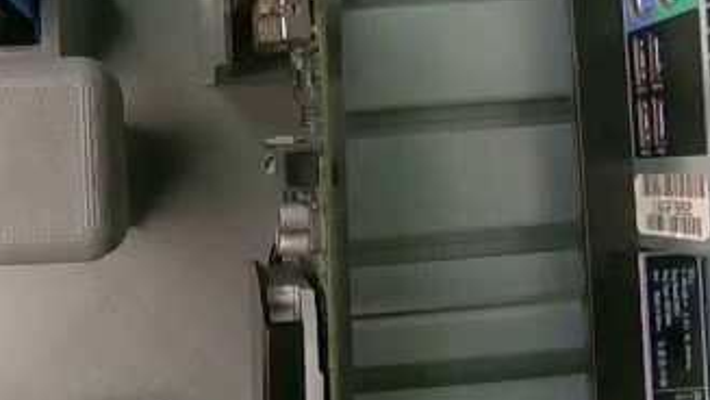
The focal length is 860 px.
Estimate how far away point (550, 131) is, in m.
0.263
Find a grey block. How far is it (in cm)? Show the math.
Position in the image: (16, 135)
Edge pixels: (15, 57), (22, 261)
Apparent size = sqrt((22 - 15)**2 + (261 - 57)**2) = 204 px
Actual size ~ 2.9 cm
Depth = focal length * actual size / apparent size = 860 * 2.9 / 204 = 12.2 cm
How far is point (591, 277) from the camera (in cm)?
25.3
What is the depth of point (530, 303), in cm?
26.5
